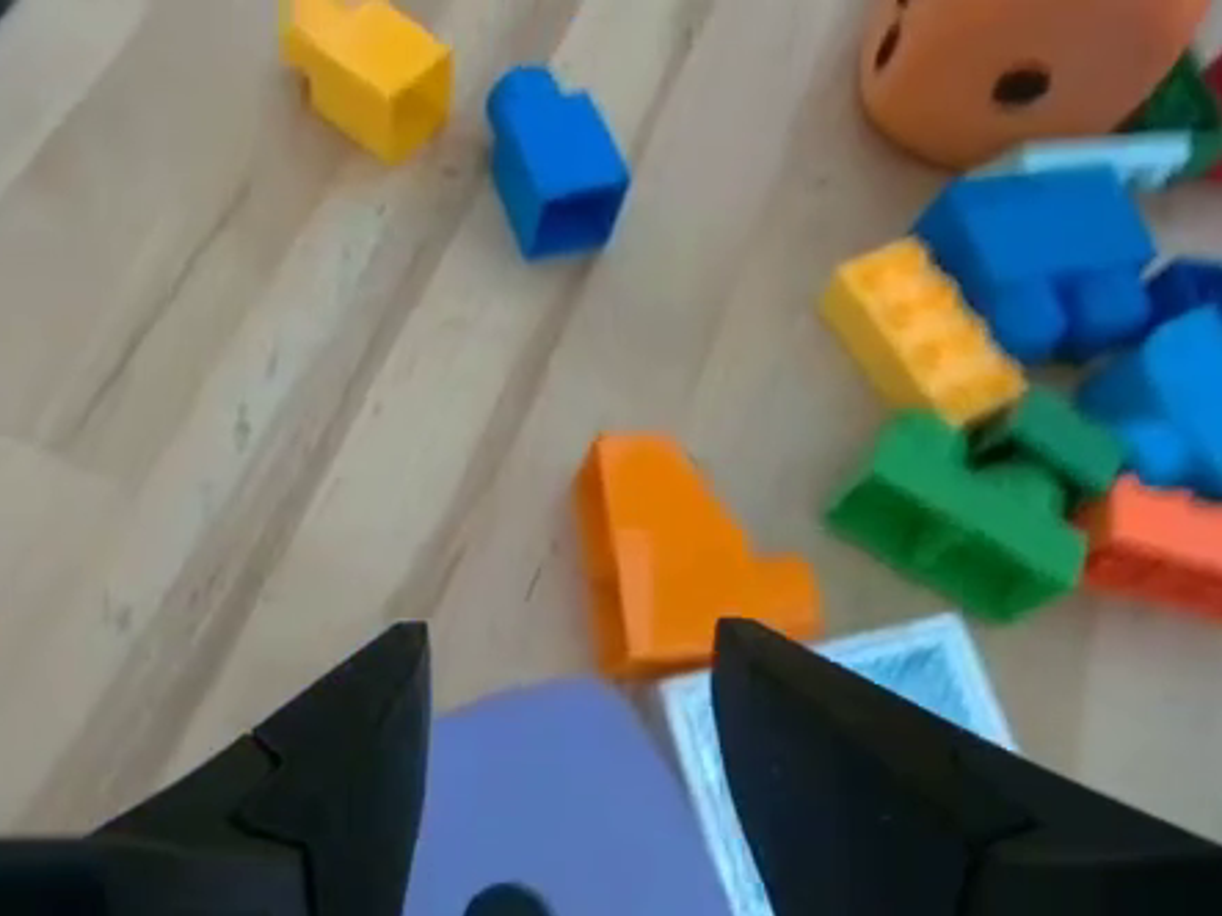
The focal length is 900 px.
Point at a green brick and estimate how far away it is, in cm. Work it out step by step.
Location: (958, 522)
Opposite edges: (869, 460), (1077, 580)
Size in the image = √((1077 − 869)² + (580 − 460)²) = 240 px
Actual size ≈ 6.3 cm
Depth = focal length × actual size / size in the image = 900 × 6.3 / 240 = 23.6 cm
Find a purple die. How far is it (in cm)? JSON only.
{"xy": [566, 892], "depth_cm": 15.9}
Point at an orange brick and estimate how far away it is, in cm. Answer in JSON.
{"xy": [1198, 555], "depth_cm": 24.9}
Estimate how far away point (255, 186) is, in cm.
30.3
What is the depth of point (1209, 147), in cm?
32.2
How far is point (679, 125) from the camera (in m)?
0.331
